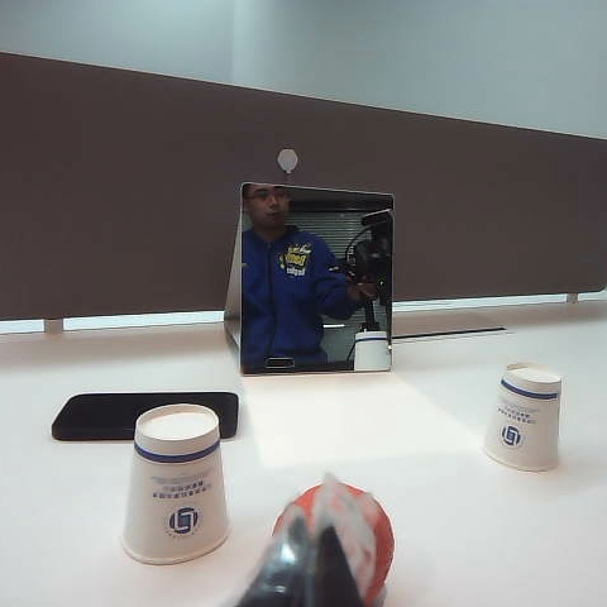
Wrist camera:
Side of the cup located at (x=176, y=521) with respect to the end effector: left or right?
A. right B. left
B.
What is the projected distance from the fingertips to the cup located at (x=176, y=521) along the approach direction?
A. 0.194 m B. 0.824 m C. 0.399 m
A.
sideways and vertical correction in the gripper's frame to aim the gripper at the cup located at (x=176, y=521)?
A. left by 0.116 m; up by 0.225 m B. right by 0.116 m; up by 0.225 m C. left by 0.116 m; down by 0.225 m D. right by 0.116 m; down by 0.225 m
C.
